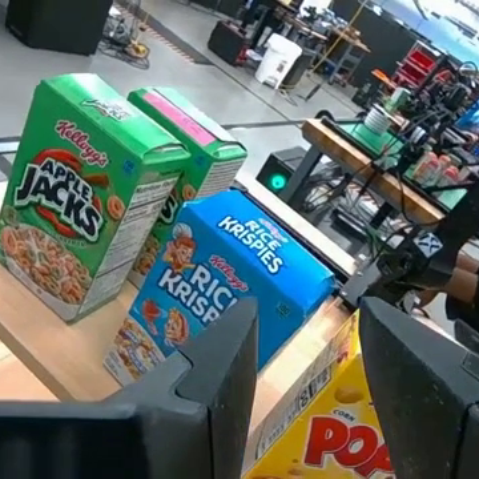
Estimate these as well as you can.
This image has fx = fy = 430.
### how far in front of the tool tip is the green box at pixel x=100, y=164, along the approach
approximately 12.1 cm

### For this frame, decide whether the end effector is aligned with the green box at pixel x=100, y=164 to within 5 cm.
no

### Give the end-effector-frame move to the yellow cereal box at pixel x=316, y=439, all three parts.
right: 0.8 cm, down: 9.8 cm, forward: 5.9 cm

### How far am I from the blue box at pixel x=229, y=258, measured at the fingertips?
approximately 8.9 cm

